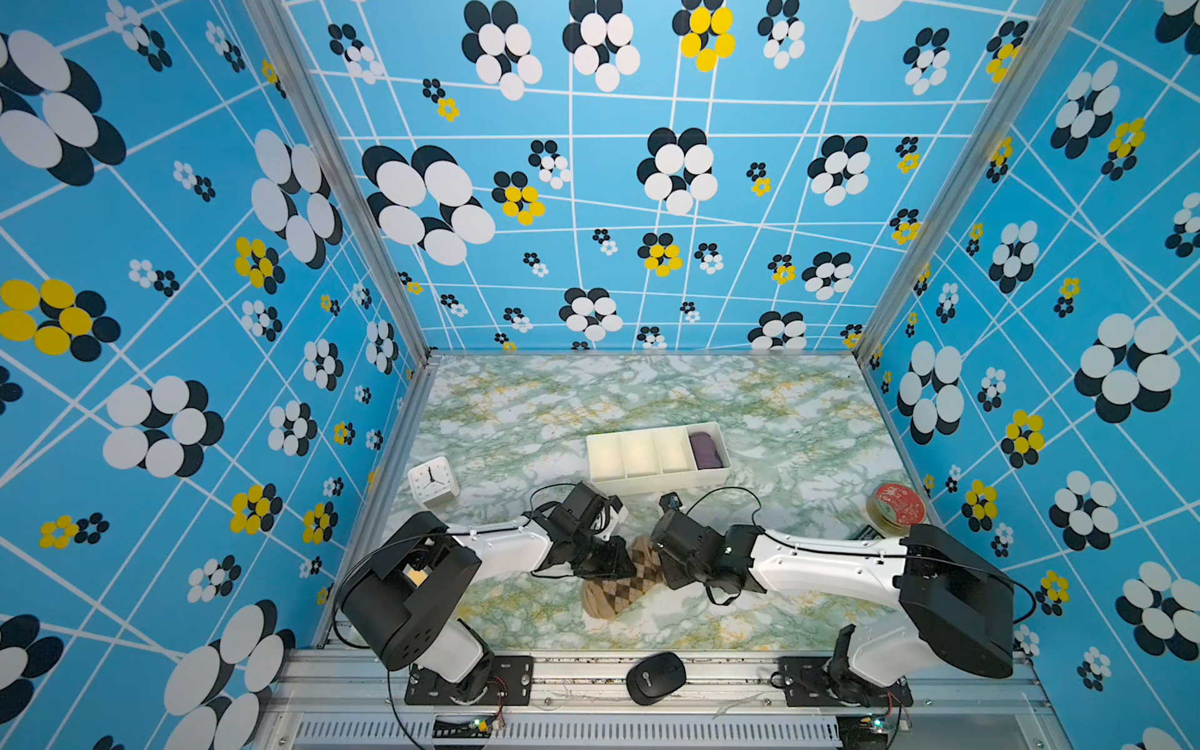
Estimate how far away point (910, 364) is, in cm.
106.9
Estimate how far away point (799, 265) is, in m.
1.070
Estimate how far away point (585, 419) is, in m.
1.088
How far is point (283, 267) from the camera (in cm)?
75.8
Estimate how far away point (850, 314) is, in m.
1.164
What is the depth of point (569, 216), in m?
0.983
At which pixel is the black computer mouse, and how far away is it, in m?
(650, 678), 0.729 m
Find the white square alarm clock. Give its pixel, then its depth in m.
(434, 483), 0.951 m
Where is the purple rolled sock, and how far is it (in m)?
(705, 450), 0.970 m
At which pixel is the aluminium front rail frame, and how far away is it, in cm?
(321, 699), 73.8 cm
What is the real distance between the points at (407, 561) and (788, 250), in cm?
96.3
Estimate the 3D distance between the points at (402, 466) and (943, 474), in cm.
115.1
